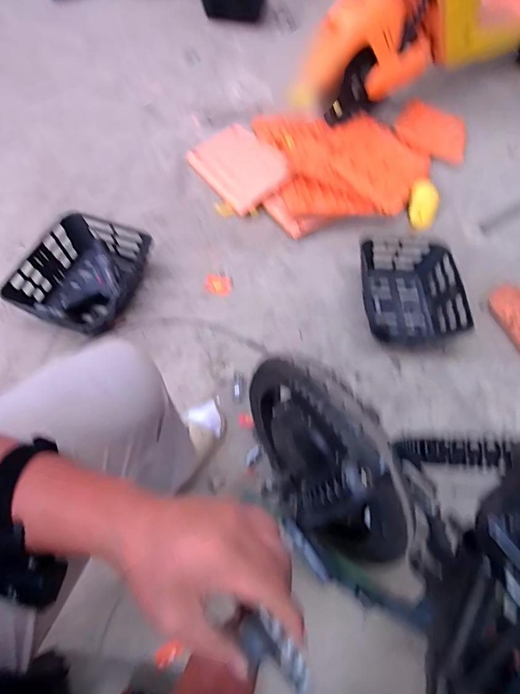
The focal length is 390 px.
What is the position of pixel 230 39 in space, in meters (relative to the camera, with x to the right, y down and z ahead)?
(-0.125, -1.283, 1.625)

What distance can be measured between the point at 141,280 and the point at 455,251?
0.946m

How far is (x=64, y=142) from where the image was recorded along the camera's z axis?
3.966ft

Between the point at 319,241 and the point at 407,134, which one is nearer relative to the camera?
the point at 319,241

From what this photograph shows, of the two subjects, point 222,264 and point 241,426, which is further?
point 222,264

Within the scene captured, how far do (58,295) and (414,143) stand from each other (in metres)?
1.286

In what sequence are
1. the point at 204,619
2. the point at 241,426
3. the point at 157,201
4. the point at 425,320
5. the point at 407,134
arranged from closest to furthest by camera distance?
the point at 204,619 < the point at 241,426 < the point at 425,320 < the point at 157,201 < the point at 407,134

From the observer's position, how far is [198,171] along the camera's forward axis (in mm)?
1250

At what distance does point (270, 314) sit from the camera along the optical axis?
1056 millimetres

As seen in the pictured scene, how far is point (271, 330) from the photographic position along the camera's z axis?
103.8cm

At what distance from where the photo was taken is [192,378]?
947 millimetres

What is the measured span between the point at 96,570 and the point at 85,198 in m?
1.016

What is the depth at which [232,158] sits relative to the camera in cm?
124.8

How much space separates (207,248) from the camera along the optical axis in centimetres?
108.4

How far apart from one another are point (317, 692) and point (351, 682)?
60 mm

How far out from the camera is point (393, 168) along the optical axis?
121.6cm

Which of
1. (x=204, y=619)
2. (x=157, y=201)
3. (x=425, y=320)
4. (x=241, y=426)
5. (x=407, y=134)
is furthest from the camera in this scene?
(x=407, y=134)

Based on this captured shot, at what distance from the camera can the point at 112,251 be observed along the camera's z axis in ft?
3.453

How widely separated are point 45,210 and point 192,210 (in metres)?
0.433

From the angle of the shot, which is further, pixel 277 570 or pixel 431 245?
pixel 431 245

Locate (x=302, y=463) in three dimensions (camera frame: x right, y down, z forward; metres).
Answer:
(0.069, 0.189, 0.630)

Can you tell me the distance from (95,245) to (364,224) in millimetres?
760

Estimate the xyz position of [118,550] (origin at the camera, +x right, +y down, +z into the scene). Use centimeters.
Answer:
(-9.7, 13.9, 26.6)
